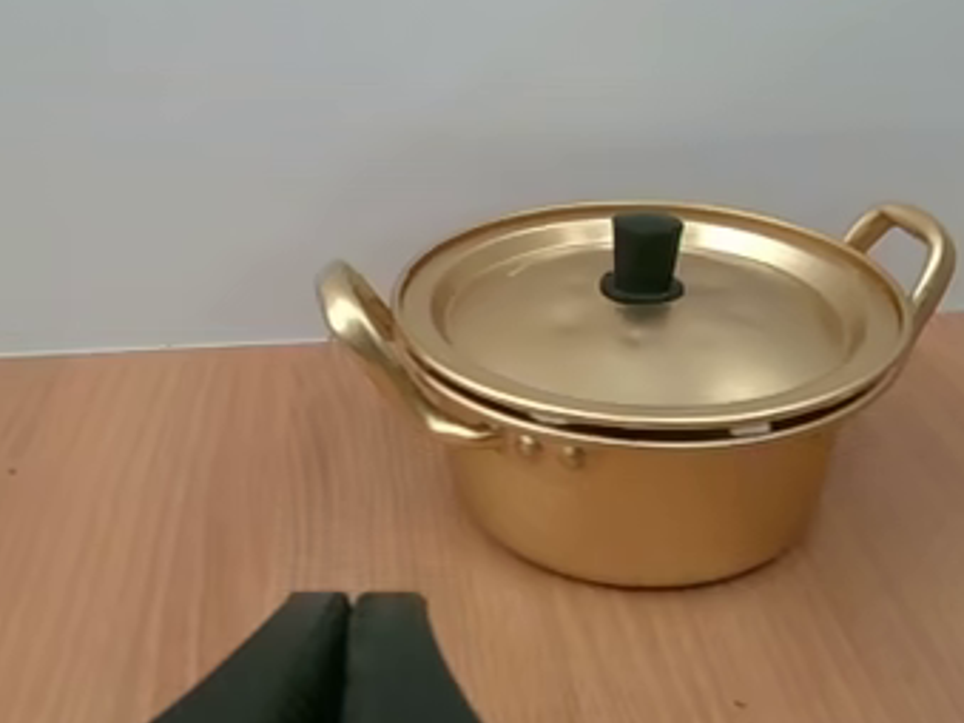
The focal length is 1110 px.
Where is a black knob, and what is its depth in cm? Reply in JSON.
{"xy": [646, 260], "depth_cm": 35.6}
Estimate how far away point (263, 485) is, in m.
0.405
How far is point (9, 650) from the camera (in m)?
0.329
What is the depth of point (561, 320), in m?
0.352
